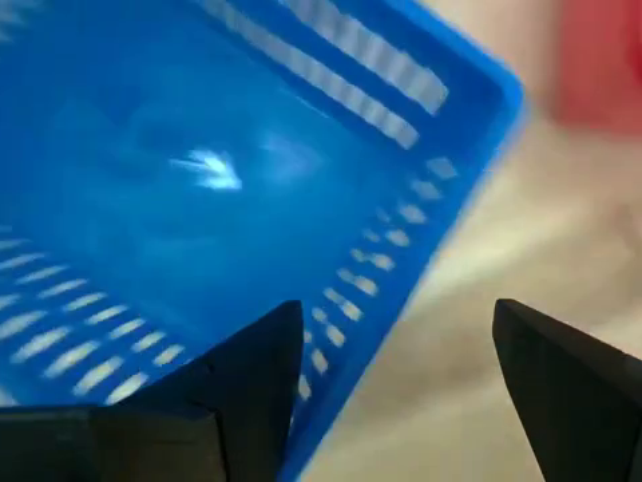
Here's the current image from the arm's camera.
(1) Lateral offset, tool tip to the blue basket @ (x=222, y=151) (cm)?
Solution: 5.5 to the left
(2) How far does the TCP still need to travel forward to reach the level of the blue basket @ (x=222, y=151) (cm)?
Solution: 4.7
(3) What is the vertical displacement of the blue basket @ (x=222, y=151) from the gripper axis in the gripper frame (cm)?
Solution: 3.6 up
